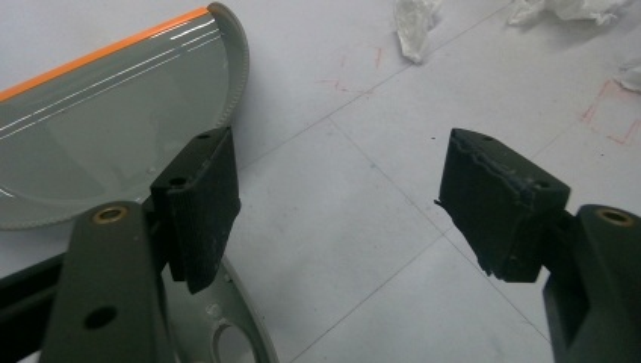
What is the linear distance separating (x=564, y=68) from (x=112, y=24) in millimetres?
317

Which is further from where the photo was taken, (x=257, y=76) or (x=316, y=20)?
(x=316, y=20)

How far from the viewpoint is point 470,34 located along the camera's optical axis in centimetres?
22.7

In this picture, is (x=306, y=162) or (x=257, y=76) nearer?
(x=306, y=162)

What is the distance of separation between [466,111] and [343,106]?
0.073 metres

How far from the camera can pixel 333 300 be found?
0.147 metres

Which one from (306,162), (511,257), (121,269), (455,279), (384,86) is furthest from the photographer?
(384,86)

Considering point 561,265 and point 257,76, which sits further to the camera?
point 257,76

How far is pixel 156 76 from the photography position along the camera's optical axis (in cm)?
21.5

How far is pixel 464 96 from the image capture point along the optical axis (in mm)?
201

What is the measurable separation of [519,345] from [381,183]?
9.2 centimetres

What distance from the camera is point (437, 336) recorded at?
0.138m

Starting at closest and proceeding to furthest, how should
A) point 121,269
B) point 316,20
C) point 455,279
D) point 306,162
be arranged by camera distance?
point 121,269
point 455,279
point 306,162
point 316,20

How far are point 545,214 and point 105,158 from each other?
0.686 feet

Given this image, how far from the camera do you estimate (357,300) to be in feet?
0.480

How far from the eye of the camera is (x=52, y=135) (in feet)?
0.639

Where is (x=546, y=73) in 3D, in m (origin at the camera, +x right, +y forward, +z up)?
(0.144, 0.207, 0.069)

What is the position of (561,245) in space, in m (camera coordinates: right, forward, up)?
(0.054, 0.072, -0.014)

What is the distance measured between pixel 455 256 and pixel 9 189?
23.6cm

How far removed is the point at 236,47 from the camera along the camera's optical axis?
209 millimetres

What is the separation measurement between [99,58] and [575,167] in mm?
301

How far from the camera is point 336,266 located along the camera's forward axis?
154 millimetres

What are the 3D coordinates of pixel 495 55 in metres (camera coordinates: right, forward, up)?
(0.116, 0.216, 0.084)
